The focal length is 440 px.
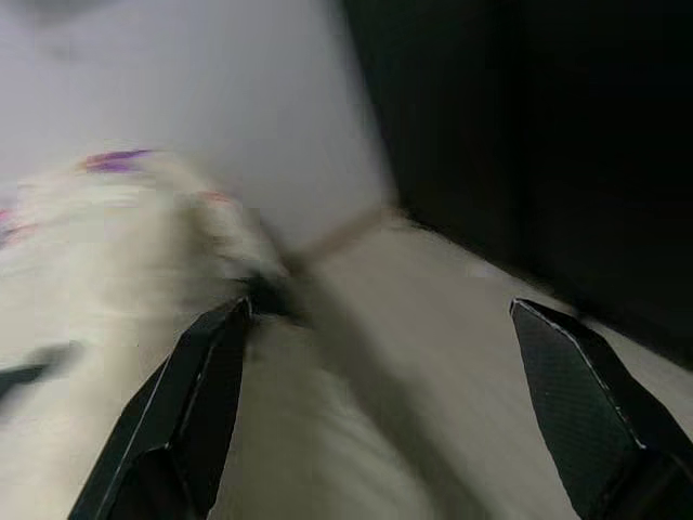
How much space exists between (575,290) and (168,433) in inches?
34.44

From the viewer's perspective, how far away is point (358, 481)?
1.131 feet

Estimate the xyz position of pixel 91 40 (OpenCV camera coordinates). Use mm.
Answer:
(-472, -397, 819)

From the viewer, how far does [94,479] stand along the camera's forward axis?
0.062 meters

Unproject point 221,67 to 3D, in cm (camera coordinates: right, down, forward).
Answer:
(-25.5, -38.4, 90.6)

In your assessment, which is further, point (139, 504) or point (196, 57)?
point (196, 57)

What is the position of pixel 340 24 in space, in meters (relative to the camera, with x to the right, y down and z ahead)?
(-0.011, -0.480, 0.918)

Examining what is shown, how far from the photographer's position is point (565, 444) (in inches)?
3.31

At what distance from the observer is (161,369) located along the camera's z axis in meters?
0.083

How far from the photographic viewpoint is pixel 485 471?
77.5 cm

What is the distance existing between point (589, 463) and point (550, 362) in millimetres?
21

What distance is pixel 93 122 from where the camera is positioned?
2.809ft

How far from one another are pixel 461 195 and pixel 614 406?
85.7cm

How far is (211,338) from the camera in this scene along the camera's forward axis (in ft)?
0.280

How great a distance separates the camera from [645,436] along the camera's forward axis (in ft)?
0.215

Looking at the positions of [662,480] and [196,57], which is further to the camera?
[196,57]

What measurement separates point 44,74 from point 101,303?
2.234 ft

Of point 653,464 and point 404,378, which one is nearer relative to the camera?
point 653,464

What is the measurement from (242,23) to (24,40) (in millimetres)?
387

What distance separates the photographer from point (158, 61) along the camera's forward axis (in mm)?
858
